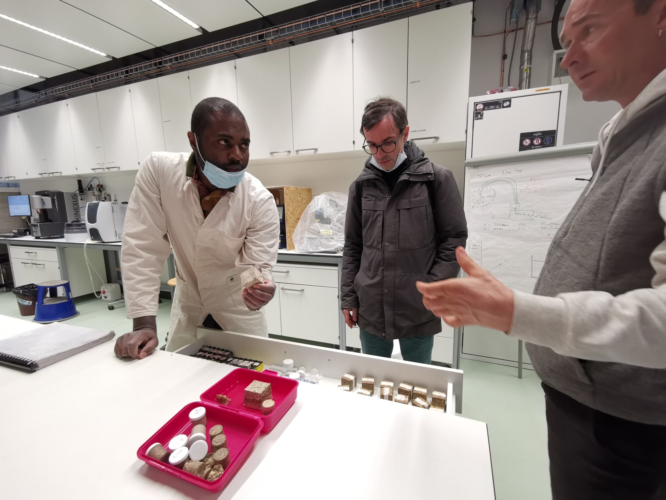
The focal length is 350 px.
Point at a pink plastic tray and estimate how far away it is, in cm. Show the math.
Location: (214, 416)
Edges: (136, 453), (260, 429)
Span in pixels = √((260 − 136)² + (453 − 429)²) = 126 px
Physical span ≈ 25.9 cm
Depth = focal length × physical span / span in pixels = 350 × 25.9 / 126 = 71.9 cm
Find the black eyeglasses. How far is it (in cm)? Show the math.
Location: (382, 147)
Edges: (363, 150), (401, 136)
Span in pixels = √((401 − 363)² + (150 − 136)²) = 40 px
Physical span ≈ 13.8 cm
Depth = focal length × physical span / span in pixels = 350 × 13.8 / 40 = 120.8 cm
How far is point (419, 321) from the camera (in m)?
1.202
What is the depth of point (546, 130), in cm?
173.7
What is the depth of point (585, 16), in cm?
62.4
